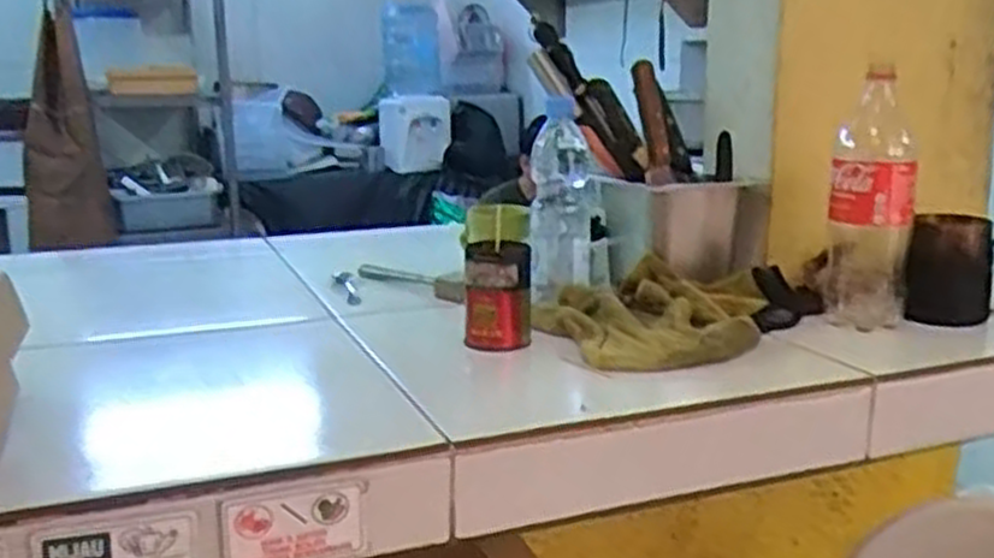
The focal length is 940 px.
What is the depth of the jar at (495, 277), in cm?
93.6
